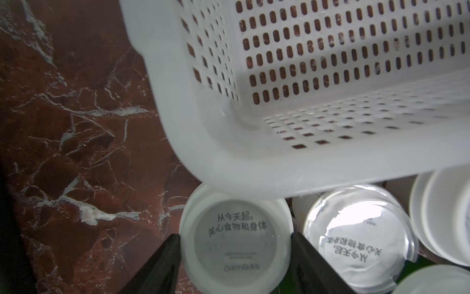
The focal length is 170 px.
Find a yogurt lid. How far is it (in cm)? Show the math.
Pixel: (235, 234)
Opposite edges: (181, 236), (290, 248)
Size in pixels = √((290 - 181)² + (248 - 236)²) = 110 px
Physical size ≈ 6.1 cm
Depth = focal length × physical size / size in pixels = 170 × 6.1 / 110 = 9.4 cm
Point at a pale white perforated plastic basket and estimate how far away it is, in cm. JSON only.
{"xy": [307, 96], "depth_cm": 15.6}
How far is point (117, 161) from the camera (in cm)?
17.3
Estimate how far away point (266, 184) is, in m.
0.063
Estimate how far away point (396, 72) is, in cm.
15.2
